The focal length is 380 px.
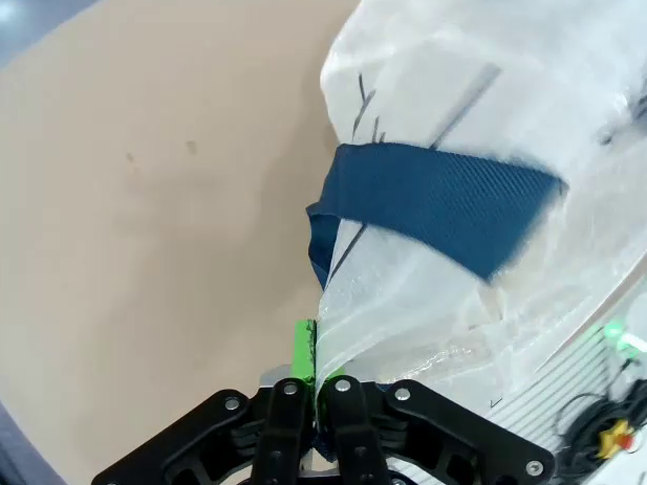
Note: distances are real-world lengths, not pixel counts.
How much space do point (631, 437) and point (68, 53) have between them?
1033 mm

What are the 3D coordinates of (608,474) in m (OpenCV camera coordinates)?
(0.568, 0.458, 0.492)

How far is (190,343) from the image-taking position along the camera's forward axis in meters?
0.344

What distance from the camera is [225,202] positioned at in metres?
0.335

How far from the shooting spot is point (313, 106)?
1.107 feet

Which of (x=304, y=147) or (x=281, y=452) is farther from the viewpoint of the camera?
(x=304, y=147)

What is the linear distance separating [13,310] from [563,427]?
0.799 m

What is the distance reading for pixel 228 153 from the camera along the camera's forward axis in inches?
12.96

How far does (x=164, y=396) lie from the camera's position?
34.5 centimetres

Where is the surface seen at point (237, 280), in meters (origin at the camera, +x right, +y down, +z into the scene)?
(-0.080, 0.035, 0.345)

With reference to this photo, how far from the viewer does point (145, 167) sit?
1.040ft

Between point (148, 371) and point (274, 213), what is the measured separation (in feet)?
0.672

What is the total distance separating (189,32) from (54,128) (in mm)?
161

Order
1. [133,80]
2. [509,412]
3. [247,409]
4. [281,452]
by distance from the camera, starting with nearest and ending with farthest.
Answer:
[281,452] → [247,409] → [133,80] → [509,412]

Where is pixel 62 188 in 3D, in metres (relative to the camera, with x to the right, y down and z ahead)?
(-0.252, -0.055, 0.303)

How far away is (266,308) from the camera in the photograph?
0.353 meters

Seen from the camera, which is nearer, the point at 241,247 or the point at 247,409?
the point at 247,409

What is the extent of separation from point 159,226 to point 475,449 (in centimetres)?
31.8

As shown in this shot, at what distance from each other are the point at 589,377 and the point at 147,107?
28.24 inches

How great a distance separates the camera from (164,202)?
1.065 ft

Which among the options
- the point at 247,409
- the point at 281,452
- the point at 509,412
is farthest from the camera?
the point at 509,412

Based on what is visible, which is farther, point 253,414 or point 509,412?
point 509,412

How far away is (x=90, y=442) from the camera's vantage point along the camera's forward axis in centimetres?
33.5
